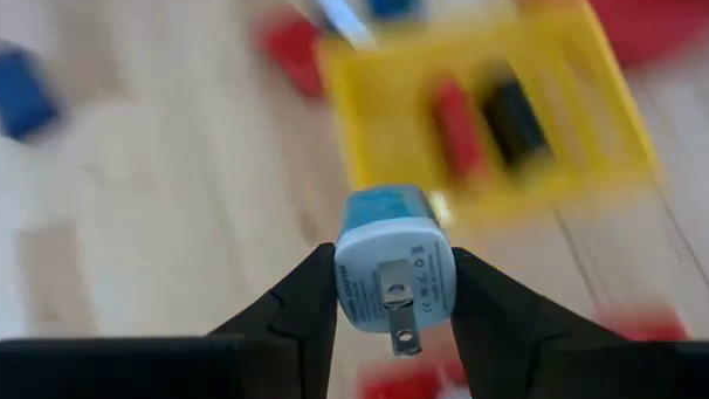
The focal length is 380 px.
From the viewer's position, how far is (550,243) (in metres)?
0.238

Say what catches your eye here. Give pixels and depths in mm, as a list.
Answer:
- small blue-and-white plug adapter [393,256]: 89 mm

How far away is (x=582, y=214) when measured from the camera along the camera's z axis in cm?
24.2

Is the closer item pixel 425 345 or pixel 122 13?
pixel 425 345

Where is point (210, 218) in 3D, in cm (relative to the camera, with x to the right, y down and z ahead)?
(-9.3, 1.2, 24.5)

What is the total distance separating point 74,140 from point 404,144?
224mm

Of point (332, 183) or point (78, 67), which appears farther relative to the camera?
point (78, 67)

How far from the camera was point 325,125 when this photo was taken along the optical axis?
0.848 ft

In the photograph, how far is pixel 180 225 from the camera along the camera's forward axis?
0.803ft

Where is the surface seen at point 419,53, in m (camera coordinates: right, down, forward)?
(0.038, -0.086, 0.222)

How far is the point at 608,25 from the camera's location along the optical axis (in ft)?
0.800

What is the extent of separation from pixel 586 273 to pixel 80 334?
0.313 m

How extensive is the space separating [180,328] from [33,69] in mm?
207

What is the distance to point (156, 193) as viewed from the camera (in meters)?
0.250

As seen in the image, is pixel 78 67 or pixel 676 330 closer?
pixel 676 330

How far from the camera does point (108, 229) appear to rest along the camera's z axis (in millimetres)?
245

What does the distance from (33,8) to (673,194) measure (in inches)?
18.53

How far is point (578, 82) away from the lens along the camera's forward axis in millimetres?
223
